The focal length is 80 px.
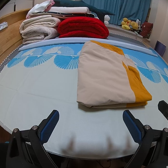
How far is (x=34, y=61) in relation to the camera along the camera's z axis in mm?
497

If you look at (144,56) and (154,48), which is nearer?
(144,56)

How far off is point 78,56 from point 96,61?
0.716 ft

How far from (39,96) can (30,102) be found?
0.177 ft

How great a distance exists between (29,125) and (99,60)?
414 mm

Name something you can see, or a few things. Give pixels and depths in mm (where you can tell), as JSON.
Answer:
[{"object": "bed mat", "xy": [33, 93], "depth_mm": 321}, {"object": "wooden headboard", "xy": [2, 45]}, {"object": "pale blue bar", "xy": [78, 41], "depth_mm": 697}]

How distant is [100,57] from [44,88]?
0.30 m

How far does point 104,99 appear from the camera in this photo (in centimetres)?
23.9

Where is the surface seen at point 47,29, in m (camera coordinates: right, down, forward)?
(-0.427, -0.612, 0.672)

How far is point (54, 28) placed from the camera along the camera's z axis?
28.37 inches

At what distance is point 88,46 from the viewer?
1.349 ft

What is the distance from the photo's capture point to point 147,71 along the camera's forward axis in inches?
18.22

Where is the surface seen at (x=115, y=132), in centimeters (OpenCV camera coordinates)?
(10.3, 16.4, 22.0)

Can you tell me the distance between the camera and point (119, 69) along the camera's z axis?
1.061 ft

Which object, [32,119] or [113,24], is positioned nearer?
[32,119]

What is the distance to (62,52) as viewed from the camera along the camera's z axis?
0.57m

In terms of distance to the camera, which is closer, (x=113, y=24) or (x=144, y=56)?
(x=144, y=56)

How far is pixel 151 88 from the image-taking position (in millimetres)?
354
